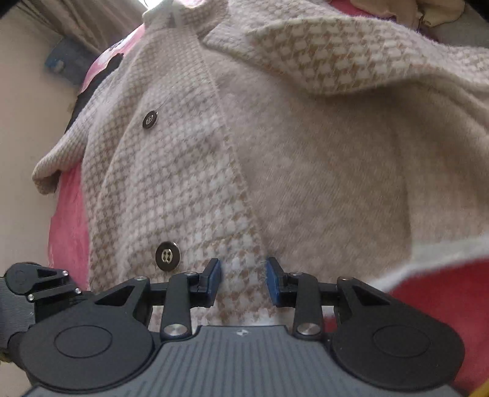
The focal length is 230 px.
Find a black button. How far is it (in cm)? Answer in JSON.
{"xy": [167, 256], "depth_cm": 15.2}
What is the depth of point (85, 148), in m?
0.33
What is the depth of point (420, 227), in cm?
10.4
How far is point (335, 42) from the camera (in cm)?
11.4
